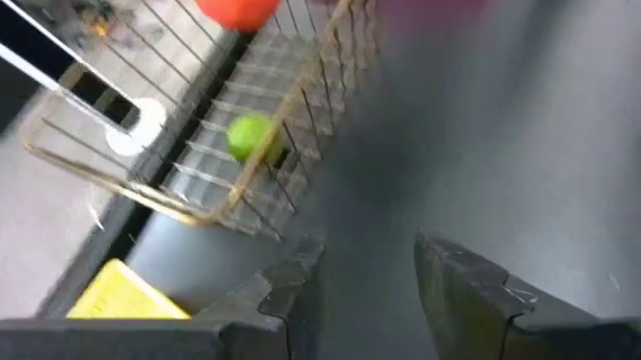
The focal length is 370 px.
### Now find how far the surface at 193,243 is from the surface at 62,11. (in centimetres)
316.0 cm

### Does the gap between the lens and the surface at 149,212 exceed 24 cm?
yep

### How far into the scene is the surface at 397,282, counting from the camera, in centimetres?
28.2 cm

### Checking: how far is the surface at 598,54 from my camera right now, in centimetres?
30.8 cm

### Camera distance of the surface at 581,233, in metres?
0.253 m

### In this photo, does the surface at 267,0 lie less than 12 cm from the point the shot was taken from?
nope

